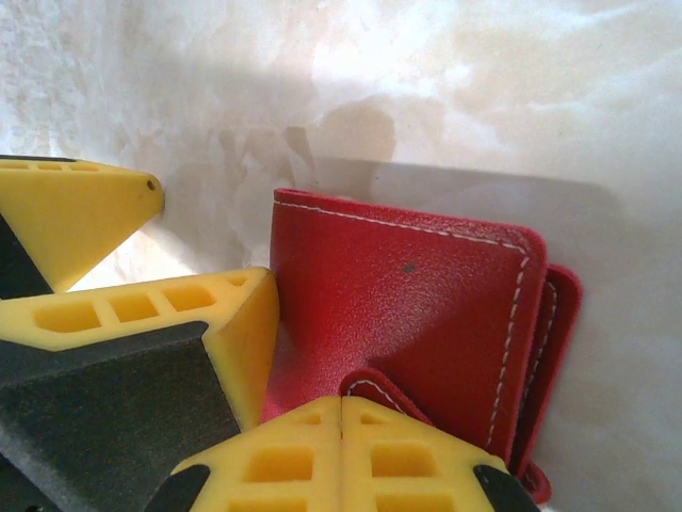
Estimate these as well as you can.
Roughly how far is the grained red cover near x=404, y=310 from the spot at pixel x=146, y=79 in the actual scene? (in millimetres) -> 161 mm
The grained red cover near x=404, y=310: less than 210 mm from camera? Write 1 for yes and 0 for no. -> 1
So how far away from us is the spot at pixel x=58, y=460 in this picture? (in millimetres) -> 67 mm
Compute the depth of the spot at pixel x=344, y=451 in camera coordinates. (in millimetres) -> 68 mm
How far from the camera would you say the spot at pixel x=146, y=79 is? (in millimetres) -> 179 mm
Which of the spot at pixel x=71, y=478 or the spot at pixel x=410, y=184 is the shorter distance from the camera? -> the spot at pixel x=71, y=478
Estimate the real-world distance between the spot at pixel x=58, y=460 and the spot at pixel x=410, y=184. (in millimetres) -> 85 mm
